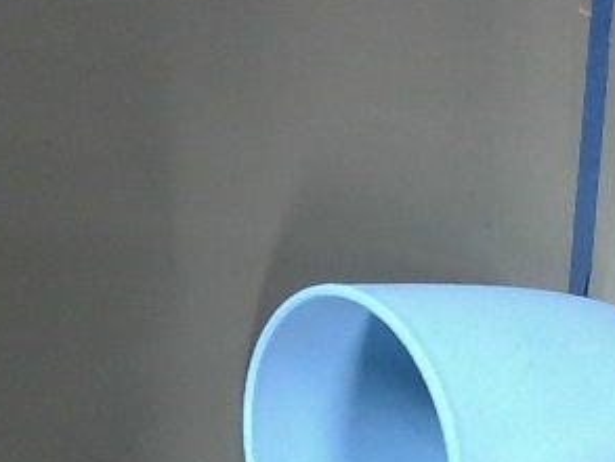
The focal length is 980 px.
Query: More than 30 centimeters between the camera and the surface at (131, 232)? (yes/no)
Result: No
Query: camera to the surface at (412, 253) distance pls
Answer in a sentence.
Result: The surface at (412, 253) sits about 27.0 centimeters away.
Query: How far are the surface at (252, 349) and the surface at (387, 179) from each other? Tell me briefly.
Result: 5.8 centimeters
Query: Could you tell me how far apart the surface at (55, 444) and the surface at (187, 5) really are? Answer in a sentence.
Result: That's roughly 10.2 centimeters.
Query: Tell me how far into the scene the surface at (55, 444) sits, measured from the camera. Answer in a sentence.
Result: The surface at (55, 444) sits about 22.6 centimeters away.
